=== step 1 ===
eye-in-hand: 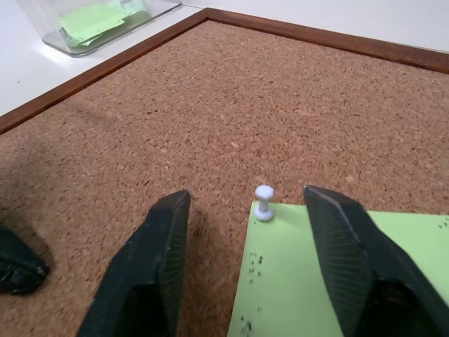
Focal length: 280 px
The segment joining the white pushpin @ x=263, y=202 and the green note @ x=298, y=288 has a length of 3 centimetres.
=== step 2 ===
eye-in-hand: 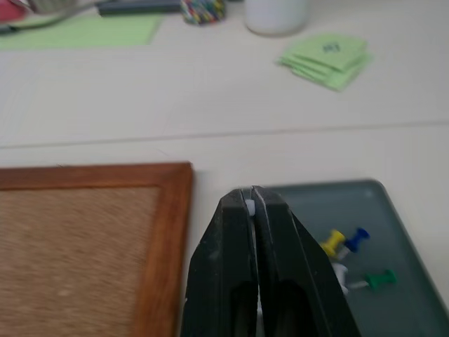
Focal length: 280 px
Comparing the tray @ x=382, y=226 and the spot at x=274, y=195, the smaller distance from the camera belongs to the spot at x=274, y=195.
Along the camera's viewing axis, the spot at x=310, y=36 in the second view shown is 34 centimetres out.
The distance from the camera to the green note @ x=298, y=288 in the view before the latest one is 9 centimetres.
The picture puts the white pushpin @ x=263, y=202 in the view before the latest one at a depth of 10 centimetres.
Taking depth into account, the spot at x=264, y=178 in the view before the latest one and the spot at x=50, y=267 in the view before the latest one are 9 centimetres apart.
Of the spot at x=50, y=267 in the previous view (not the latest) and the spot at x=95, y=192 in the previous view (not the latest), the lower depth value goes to the spot at x=50, y=267 in the previous view (not the latest).
